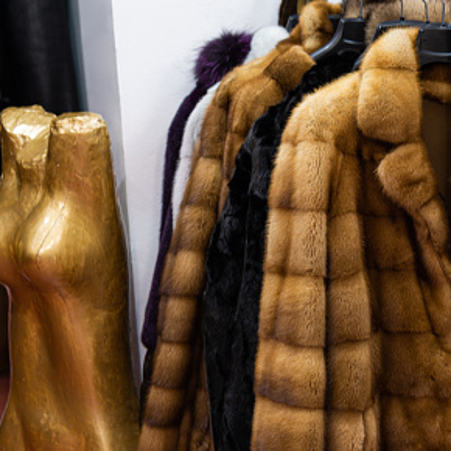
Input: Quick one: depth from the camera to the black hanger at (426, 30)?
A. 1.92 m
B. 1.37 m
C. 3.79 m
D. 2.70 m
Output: A
